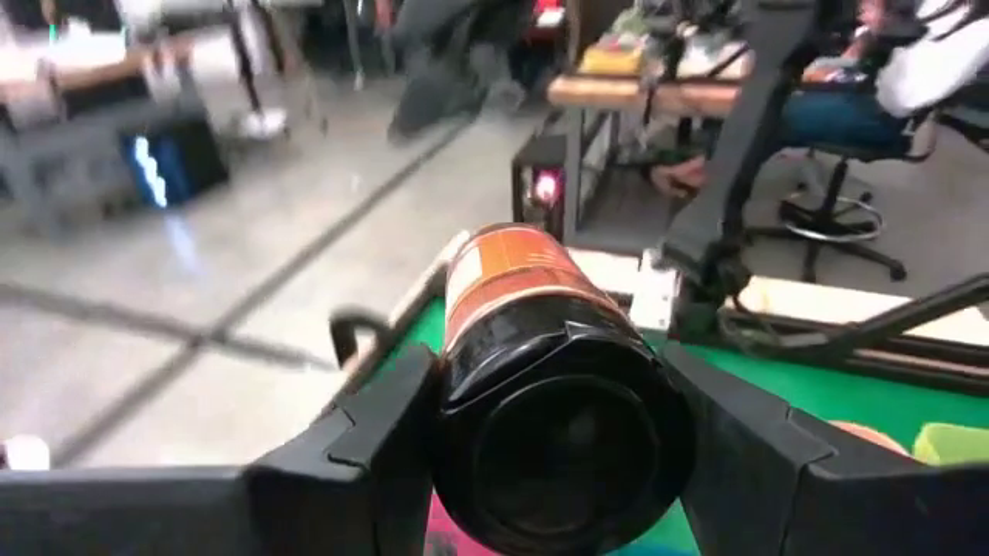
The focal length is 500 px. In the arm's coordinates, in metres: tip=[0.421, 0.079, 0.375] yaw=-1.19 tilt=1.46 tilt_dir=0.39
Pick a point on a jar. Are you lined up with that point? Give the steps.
Jar: pixel (535, 362)
Spot straight below the gripper: (545, 370)
Offset right in the image ≈ -0.004 m
Offset up in the image ≈ -0.023 m
Image right, in the arm's axes = (cos(yaw), sin(yaw)) = (cos(-1.19), sin(-1.19)) = (0.372, -0.928)
Image up, in the arm's axes = (-sin(yaw), cos(yaw)) = (0.928, 0.372)
Move = offset right × image right + offset up × image up = -0.004 × (0.372, -0.928) + (-0.023) × (0.928, 0.372) = (-0.023, -0.005) m
Goal = tip + move = (0.421, 0.079) + (-0.023, -0.005) = (0.398, 0.074) m
Distance to move = √((-0.023)² + (-0.005)²) = 0.024 m
Lined up (within 0.02 m)? 0.024 ≥ 0.02, so no
